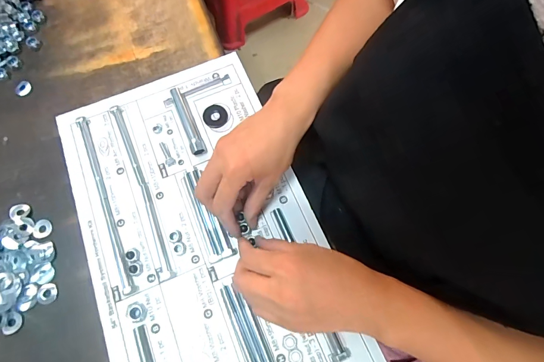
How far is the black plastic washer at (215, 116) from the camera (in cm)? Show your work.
Opposite edges: (202, 116), (228, 116)
Real size ≈ 3.1 cm
Size in pixels = 228 - 202 = 26 px
Focal length ≈ 340 px
Distance = focal length · real size / size in pixels = 340 · 3.1 / 26 = 40.5 cm
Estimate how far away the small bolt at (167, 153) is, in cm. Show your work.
Opposite edges: (160, 143), (172, 166)
Real size ≈ 3.0 cm
Size in pixels = √((172 - 160)² + (166 - 143)²) = 26 px
Distance = focal length · real size / size in pixels = 340 · 3.0 / 26 = 39.2 cm
